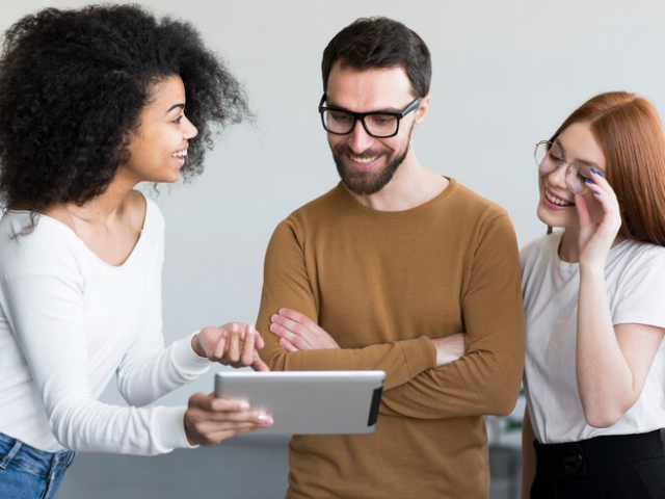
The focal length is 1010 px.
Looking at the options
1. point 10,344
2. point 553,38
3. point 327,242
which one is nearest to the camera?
point 10,344

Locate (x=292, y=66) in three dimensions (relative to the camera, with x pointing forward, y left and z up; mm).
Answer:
(5004, 199, 911)

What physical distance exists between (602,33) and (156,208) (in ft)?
9.78

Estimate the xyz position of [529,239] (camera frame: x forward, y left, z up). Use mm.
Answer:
(4773, -933, 47)

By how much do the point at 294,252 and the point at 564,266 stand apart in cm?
63

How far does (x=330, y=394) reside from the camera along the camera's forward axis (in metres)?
1.79

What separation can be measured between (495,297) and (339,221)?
1.39 ft

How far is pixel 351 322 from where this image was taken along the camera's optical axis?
2354 millimetres

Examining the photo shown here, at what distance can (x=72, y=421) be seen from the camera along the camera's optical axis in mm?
1858

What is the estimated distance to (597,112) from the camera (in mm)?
2184

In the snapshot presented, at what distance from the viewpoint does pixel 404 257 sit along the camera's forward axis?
237cm

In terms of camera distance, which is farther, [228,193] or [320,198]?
[228,193]

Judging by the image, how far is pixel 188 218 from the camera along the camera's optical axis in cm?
516

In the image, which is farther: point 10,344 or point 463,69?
point 463,69

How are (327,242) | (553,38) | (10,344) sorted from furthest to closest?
(553,38) → (327,242) → (10,344)

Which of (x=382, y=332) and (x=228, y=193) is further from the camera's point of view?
(x=228, y=193)

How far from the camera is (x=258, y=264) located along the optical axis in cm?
510

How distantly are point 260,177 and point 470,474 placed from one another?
2.96 meters

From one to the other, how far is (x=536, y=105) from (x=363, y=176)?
263cm

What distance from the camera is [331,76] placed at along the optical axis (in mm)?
2361

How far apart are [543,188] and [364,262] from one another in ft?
1.48

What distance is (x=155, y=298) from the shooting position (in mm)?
2316

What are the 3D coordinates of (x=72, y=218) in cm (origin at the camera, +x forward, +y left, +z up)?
(207, 53, 6)
